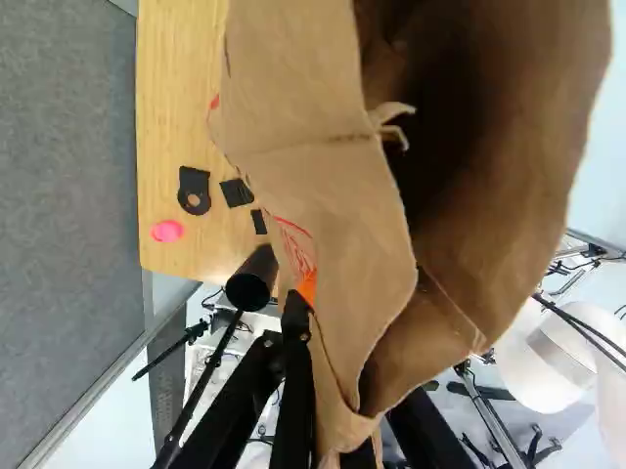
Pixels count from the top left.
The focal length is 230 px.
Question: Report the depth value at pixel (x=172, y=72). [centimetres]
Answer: 45.9

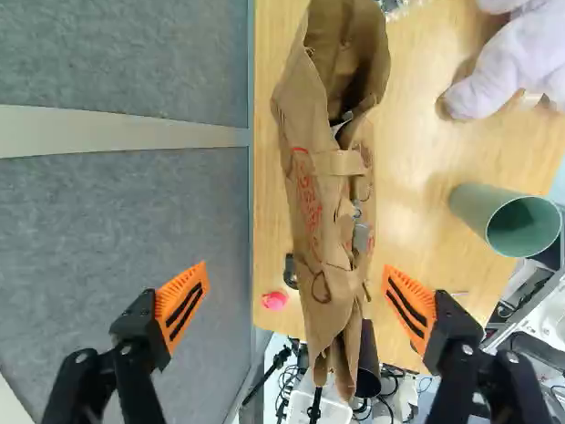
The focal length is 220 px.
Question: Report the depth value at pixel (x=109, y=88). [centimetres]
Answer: 25.1

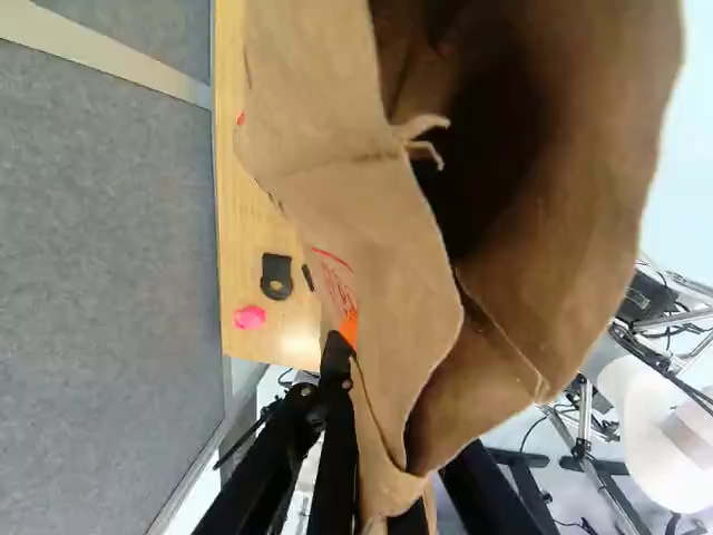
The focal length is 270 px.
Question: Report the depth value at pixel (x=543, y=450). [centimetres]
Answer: 167.8

